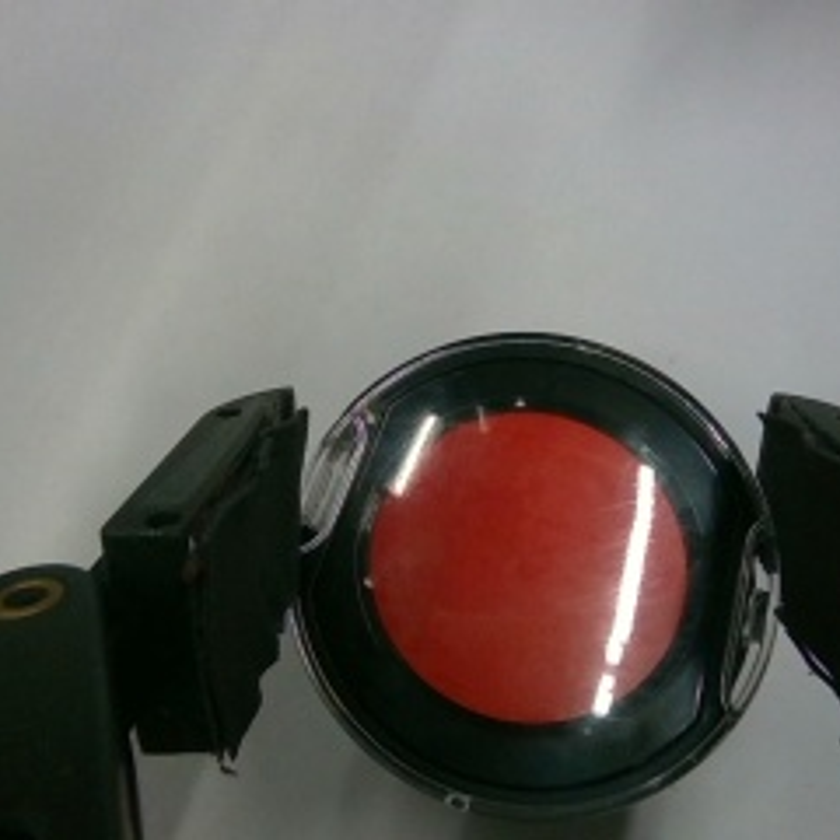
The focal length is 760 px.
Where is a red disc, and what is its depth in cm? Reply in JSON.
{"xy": [526, 540], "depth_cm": 8.1}
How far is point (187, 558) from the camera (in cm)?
6.5
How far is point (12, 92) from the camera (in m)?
0.182
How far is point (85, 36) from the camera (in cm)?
19.0
